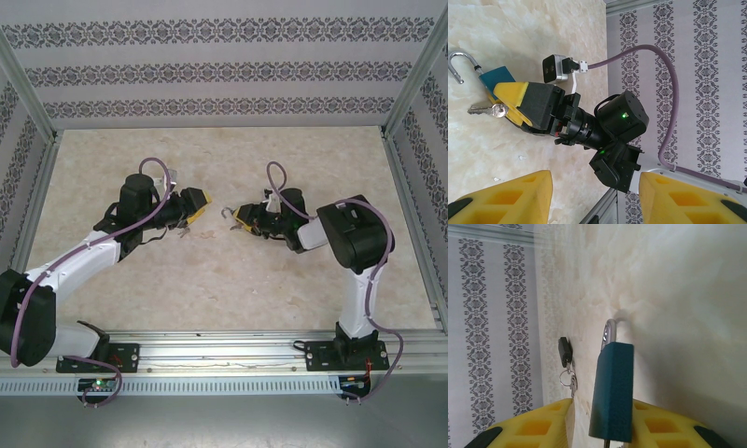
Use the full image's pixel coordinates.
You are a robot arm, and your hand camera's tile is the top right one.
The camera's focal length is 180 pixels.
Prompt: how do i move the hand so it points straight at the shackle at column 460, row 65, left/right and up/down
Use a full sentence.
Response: To face the shackle at column 460, row 65 head-on, the hand should translate 6.5 inches to the left and 1.1 inches up.

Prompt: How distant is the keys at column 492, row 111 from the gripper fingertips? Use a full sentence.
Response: Right now, the keys at column 492, row 111 is 8.0 inches from the gripper tips.

